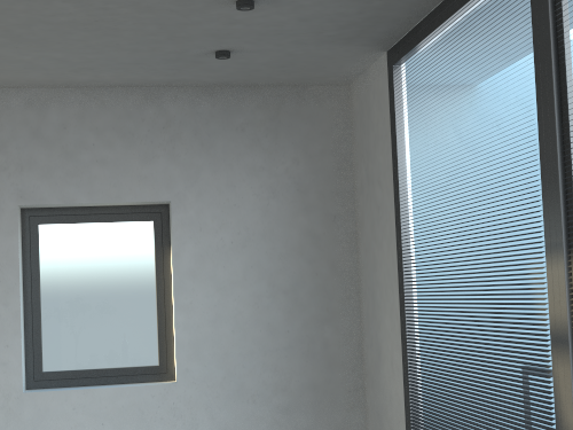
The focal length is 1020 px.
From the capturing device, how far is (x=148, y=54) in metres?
5.39

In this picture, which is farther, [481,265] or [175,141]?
[175,141]

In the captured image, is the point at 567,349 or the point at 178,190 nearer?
the point at 567,349

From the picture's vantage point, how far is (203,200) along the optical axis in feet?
20.4

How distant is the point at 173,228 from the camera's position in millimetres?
6169

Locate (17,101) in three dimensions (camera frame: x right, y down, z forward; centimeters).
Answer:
(-160, -67, 608)

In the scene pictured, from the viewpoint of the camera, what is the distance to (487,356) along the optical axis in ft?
13.8

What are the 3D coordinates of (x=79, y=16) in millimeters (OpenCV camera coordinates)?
(-935, -896, 4623)

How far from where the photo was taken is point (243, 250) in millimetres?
6233

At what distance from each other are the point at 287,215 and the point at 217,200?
443mm

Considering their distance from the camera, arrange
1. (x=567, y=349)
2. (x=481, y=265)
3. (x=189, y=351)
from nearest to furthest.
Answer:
1. (x=567, y=349)
2. (x=481, y=265)
3. (x=189, y=351)

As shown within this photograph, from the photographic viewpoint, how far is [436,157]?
4.81 m

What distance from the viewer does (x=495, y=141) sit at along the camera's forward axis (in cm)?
406

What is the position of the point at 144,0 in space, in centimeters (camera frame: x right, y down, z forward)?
(-61, -93, 442)

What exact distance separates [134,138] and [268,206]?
0.92 m

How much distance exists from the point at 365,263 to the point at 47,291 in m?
1.95

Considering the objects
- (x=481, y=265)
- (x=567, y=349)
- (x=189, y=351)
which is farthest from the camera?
(x=189, y=351)

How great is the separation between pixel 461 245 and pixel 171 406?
2.38m

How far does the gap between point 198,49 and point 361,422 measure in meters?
2.52

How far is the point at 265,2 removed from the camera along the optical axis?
4.53m

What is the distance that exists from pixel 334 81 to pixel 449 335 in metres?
2.20

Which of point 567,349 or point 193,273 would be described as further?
point 193,273

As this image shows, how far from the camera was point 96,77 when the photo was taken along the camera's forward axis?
5886mm
